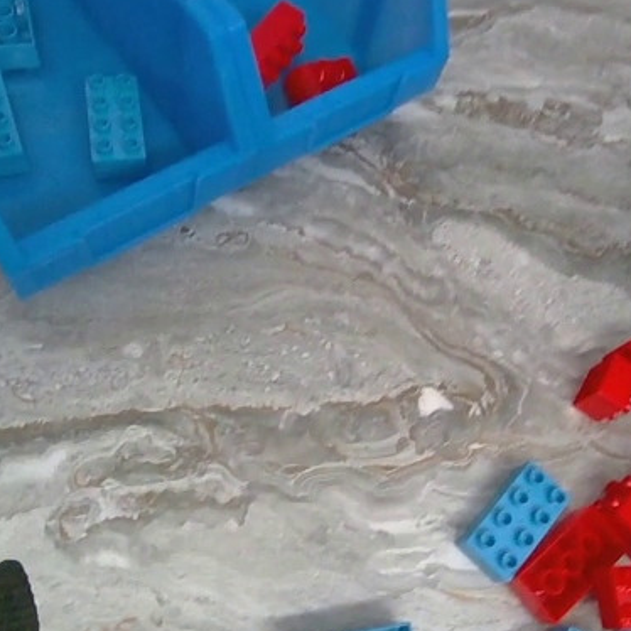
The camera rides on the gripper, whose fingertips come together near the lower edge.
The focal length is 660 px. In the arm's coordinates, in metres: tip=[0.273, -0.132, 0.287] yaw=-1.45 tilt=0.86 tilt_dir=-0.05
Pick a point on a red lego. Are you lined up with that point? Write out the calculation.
Red lego: at (630, 593)
Spot straight below the gripper: (251, 629)
Gap right in the picture ≈ 0.192 m
Gap up in the picture ≈ 0.016 m
Picture right, in the arm's axes = (cos(yaw), sin(yaw)) = (cos(-1.45), sin(-1.45)) = (0.121, -0.993)
Picture up, in the arm's axes = (-sin(yaw), cos(yaw)) = (0.993, 0.121)
Move = gap right × picture right + gap up × picture up = 0.192 × (0.121, -0.993) + 0.016 × (0.993, 0.121) = (0.039, -0.189) m
Goal = tip + move = (0.273, -0.132) + (0.039, -0.189) = (0.312, -0.321) m
Length of the move = √(0.039² + (-0.189)²) = 0.193 m
Lined up (within 0.02 m)? 0.193 ≥ 0.02, so no
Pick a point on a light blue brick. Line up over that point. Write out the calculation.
Light blue brick: at (513, 525)
Spot straight below the gripper: (251, 629)
Gap right in the picture ≈ 0.140 m
Gap up in the picture ≈ 0.052 m
Picture right, in the arm's axes = (cos(yaw), sin(yaw)) = (cos(-1.45), sin(-1.45)) = (0.121, -0.993)
Picture up, in the arm's axes = (-sin(yaw), cos(yaw)) = (0.993, 0.121)
Move = gap right × picture right + gap up × picture up = 0.140 × (0.121, -0.993) + 0.052 × (0.993, 0.121) = (0.069, -0.133) m
Goal = tip + move = (0.273, -0.132) + (0.069, -0.133) = (0.342, -0.265) m
Length of the move = √(0.069² + (-0.133)²) = 0.150 m
Lined up already (within 0.02 m)? 0.150 ≥ 0.02, so no
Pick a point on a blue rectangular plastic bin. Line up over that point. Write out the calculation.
Blue rectangular plastic bin: at (166, 19)
Spot straight below the gripper: (251, 629)
Gap right in the picture ≈ -0.067 m
Gap up in the picture ≈ 0.304 m
Picture right, in the arm's axes = (cos(yaw), sin(yaw)) = (cos(-1.45), sin(-1.45)) = (0.121, -0.993)
Picture up, in the arm's axes = (-sin(yaw), cos(yaw)) = (0.993, 0.121)
Move = gap right × picture right + gap up × picture up = -0.067 × (0.121, -0.993) + 0.304 × (0.993, 0.121) = (0.294, 0.103) m
Goal = tip + move = (0.273, -0.132) + (0.294, 0.103) = (0.567, -0.029) m
Length of the move = √(0.294² + 0.103²) = 0.312 m
Lined up already (within 0.02 m)? 0.312 ≥ 0.02, so no
